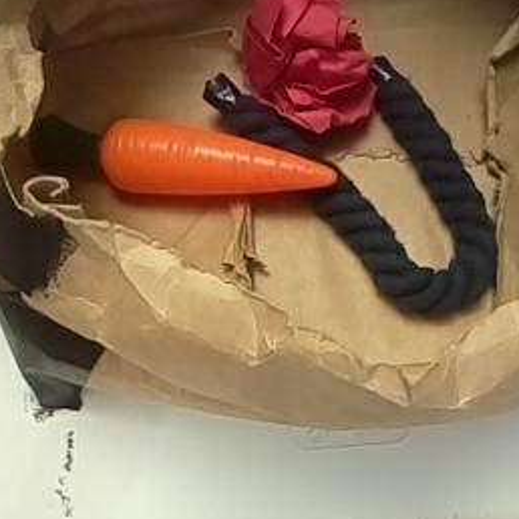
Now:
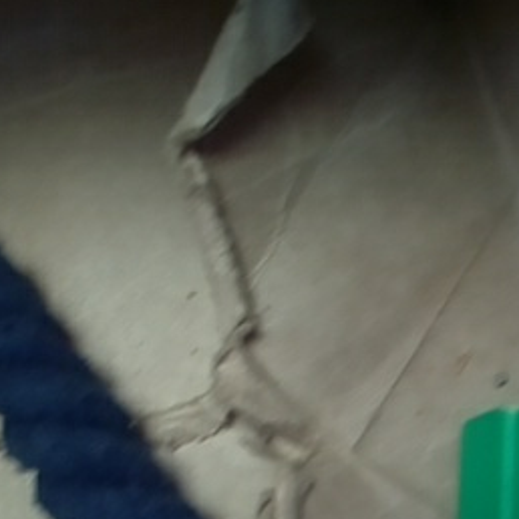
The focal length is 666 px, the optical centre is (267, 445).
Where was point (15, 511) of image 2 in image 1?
[395, 179]
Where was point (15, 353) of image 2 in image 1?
[418, 117]
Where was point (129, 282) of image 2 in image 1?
[448, 107]
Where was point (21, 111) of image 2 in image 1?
[411, 34]
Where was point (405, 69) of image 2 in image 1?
out of view
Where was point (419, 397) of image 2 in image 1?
out of view
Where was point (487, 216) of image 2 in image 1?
out of view
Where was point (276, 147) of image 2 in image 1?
[511, 69]
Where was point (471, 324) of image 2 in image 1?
out of view
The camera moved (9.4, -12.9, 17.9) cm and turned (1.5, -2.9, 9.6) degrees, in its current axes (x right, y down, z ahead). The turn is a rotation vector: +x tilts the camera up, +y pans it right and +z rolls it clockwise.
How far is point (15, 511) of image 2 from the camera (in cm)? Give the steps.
In image 1: (395, 179)
Lens distortion: small
Corrected for the turn = (395, 179) rotated by (-1.5, 2.9, -9.6) degrees = (384, 176)
Disparity in x = 384 - 15 = 369 px
Pixels from centre = 384 - 267 = 117 px
Depth = (focal length * move right - pixels from centre * move ahead) / disparity = (666 * 9.4 - 117 * 17.9) / 369 = (6260.4 - 2094.3) / 369 = 4166.1 / 369 = 11.3 cm
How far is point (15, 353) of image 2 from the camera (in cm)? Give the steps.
In image 1: (418, 117)
Lens distortion: too large to triangulate
Depth by eye: about 10.0 cm
